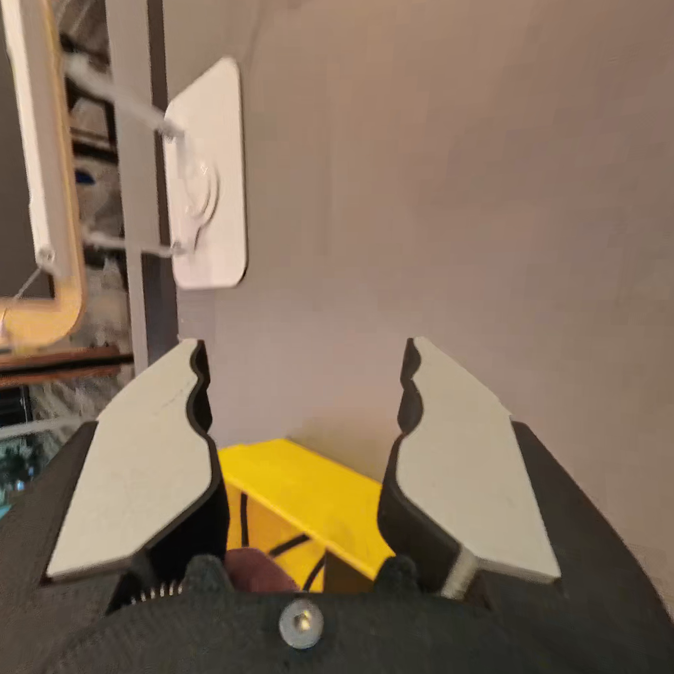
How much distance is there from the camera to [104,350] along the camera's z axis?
8.158 ft

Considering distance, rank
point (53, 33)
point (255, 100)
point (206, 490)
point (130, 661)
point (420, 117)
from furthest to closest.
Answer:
point (255, 100), point (53, 33), point (420, 117), point (206, 490), point (130, 661)

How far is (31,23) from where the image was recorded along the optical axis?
0.27 meters

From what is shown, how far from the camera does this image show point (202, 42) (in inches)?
16.46

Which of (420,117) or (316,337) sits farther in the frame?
(316,337)

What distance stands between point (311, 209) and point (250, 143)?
4.49 inches

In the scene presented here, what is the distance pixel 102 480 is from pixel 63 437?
5445 mm

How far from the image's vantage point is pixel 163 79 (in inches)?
18.88

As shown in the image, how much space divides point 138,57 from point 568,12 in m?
0.54

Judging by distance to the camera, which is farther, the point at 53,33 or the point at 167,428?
the point at 53,33

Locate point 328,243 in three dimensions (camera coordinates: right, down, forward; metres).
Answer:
(-0.010, -0.078, 0.324)

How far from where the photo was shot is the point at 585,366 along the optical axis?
0.702 ft

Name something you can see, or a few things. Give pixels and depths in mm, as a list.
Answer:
- grey desk (483, 168): 242 mm
- yellow bin (308, 480): 293 mm

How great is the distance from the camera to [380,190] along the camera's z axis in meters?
0.29

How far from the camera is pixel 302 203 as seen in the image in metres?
0.34

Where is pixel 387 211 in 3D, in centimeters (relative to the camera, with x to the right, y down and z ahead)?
(3.5, -9.2, 28.7)

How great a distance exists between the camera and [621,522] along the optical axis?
20.6 cm

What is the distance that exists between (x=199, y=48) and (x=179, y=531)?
1.710ft
